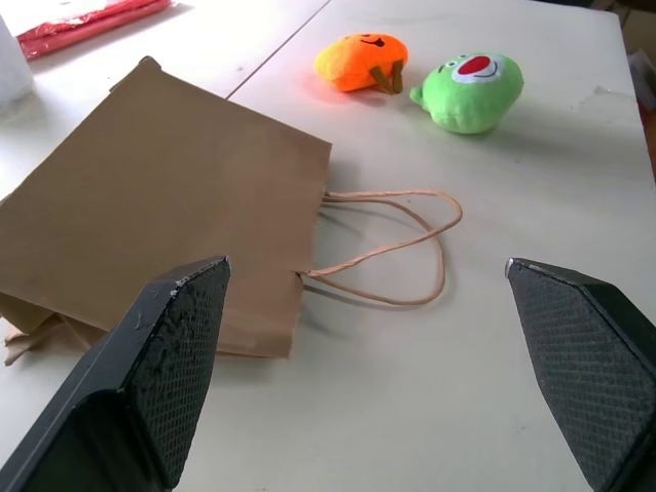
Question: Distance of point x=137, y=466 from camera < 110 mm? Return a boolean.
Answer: true

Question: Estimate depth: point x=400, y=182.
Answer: Maybe 320 mm.

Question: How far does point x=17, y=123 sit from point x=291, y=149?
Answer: I'd say 254 mm.

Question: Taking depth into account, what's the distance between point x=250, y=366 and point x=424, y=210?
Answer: Just about 166 mm.

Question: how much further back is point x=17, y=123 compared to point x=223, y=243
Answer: 118 mm, approximately.

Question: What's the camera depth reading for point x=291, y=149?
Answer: The camera is 307 mm from point x=291, y=149.

